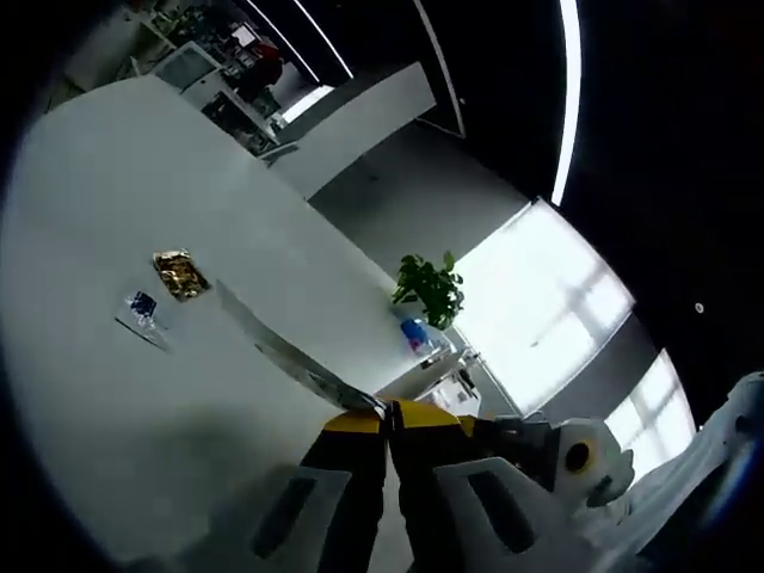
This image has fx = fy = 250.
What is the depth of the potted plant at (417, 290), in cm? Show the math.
Actual size ≈ 28.1 cm
Edge pixels: (396, 290), (458, 290)
Size in the image = 458 − 396 = 62 px
Distance = focal length × actual size ÷ size in the image = 250 × 28.1 ÷ 62 = 113.3 cm
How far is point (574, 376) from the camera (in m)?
1.881
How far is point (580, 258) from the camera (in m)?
2.211
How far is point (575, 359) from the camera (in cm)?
195.4
